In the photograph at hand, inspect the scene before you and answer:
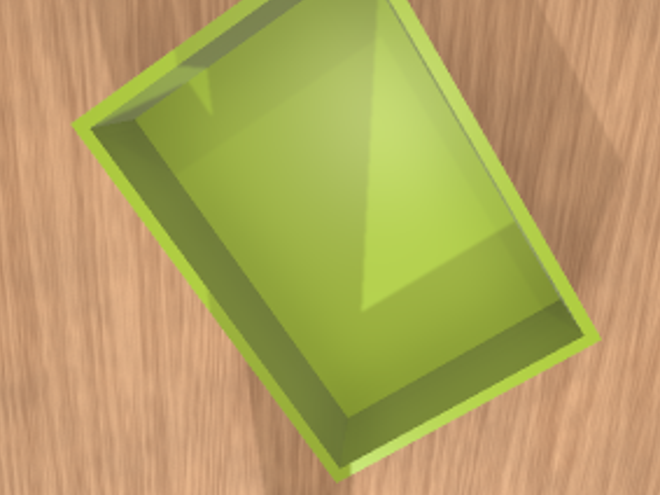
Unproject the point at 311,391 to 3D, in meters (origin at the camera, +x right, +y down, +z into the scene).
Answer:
(-0.010, 0.080, 0.390)

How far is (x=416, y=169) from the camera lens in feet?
1.243

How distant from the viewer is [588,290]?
1.273 feet

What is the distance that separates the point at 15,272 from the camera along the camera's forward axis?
419 mm

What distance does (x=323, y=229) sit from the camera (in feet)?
1.286

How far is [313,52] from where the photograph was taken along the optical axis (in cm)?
37.0

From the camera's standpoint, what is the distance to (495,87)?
36.8cm

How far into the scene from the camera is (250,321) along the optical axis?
14.60 inches

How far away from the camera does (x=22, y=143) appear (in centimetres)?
40.1

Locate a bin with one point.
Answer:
[339, 208]
